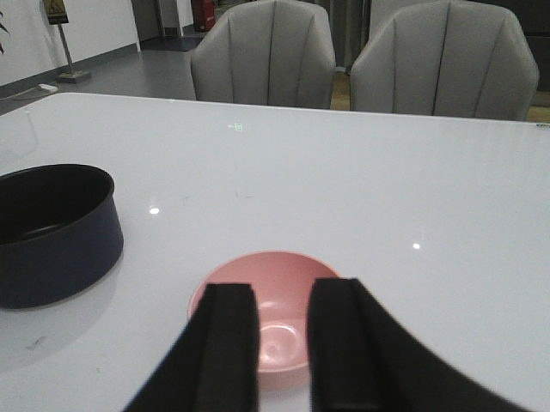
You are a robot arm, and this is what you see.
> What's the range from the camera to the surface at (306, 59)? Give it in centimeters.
Approx. 130.4 cm
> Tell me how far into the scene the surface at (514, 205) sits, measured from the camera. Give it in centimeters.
Approx. 56.4 cm
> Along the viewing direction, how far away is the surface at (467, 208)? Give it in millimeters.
Approx. 562 mm
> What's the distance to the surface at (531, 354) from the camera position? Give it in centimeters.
Approx. 36.3 cm
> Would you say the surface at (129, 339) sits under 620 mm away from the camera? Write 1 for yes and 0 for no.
1
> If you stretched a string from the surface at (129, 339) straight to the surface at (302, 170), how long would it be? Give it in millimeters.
Approx. 378 mm
